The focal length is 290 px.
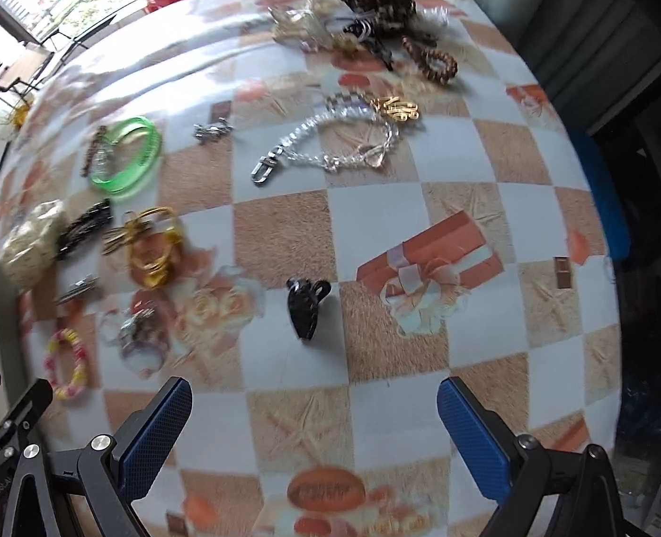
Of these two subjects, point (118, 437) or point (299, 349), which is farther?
point (299, 349)

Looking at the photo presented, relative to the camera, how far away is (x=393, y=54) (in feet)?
0.72

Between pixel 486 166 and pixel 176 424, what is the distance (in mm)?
252

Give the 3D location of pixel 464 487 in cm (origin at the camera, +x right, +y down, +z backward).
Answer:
(10.0, 15.3, -14.8)

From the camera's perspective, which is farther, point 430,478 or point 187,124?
point 187,124

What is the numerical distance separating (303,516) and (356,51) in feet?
1.27

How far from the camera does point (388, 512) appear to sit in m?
0.15

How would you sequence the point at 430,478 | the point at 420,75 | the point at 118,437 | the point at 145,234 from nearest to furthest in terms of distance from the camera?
1. the point at 118,437
2. the point at 430,478
3. the point at 145,234
4. the point at 420,75

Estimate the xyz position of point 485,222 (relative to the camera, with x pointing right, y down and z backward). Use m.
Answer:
(0.111, -0.035, -0.186)

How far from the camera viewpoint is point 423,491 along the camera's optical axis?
0.15 metres

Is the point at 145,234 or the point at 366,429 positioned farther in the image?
the point at 145,234

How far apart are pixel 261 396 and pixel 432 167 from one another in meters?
0.20

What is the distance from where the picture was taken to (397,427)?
16.1 centimetres

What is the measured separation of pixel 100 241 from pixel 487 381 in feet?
1.05

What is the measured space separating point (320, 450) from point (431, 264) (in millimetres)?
139

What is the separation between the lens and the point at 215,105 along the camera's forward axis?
213 mm

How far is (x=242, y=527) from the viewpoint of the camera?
0.14 meters

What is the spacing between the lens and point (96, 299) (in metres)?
0.18

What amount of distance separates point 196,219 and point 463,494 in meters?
0.28

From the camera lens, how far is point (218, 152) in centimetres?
20.2

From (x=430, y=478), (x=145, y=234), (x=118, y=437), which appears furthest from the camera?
(x=145, y=234)

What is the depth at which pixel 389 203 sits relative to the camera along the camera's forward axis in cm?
19.0

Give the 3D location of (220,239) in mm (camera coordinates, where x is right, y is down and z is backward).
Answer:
(-74, -21, -188)
